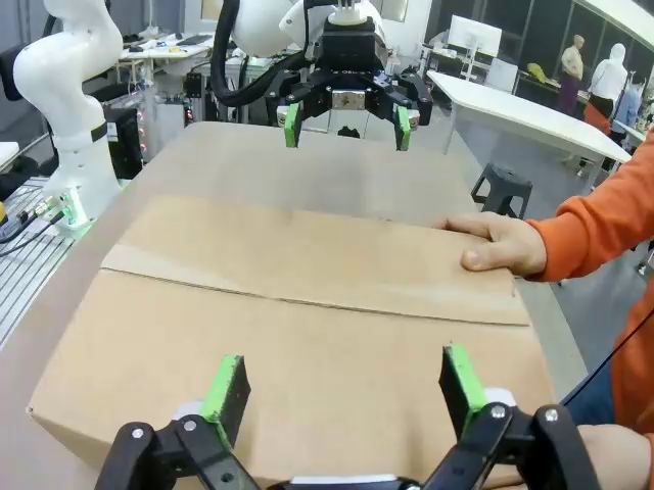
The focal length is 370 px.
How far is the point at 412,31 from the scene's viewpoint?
4.148m

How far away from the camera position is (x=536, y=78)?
426.5 cm

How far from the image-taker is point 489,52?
3561 millimetres

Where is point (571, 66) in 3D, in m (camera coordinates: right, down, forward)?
(3.094, -2.376, 3.560)

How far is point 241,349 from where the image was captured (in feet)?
0.730

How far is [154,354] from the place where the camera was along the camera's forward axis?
0.668 feet

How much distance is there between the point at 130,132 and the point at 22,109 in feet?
8.144

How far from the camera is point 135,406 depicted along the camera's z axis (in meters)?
0.174

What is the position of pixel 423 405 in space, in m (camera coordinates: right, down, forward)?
(0.056, 0.090, 0.201)

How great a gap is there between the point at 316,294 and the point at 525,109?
1684 mm

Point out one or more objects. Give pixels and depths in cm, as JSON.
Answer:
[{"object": "box", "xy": [287, 338], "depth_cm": 23.3}]

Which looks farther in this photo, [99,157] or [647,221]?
[99,157]

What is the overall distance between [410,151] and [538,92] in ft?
16.391

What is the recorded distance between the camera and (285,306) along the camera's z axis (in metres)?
0.255

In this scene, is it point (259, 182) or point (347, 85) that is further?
point (259, 182)

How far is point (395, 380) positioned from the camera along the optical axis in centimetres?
21.5

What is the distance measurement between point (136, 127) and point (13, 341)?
199.8 centimetres

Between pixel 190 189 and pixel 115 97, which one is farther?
pixel 115 97
